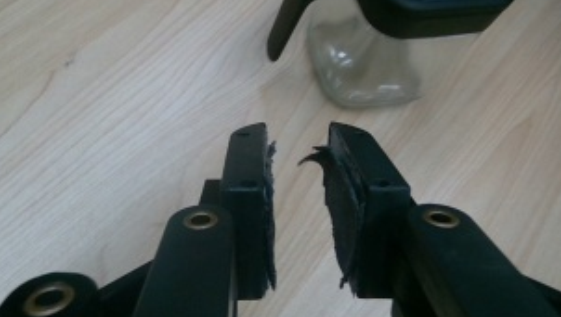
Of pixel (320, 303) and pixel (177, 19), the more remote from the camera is pixel (177, 19).
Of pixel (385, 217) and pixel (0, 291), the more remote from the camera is pixel (0, 291).
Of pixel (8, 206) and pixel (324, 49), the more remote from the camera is pixel (324, 49).
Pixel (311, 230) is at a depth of 21.7 centimeters.
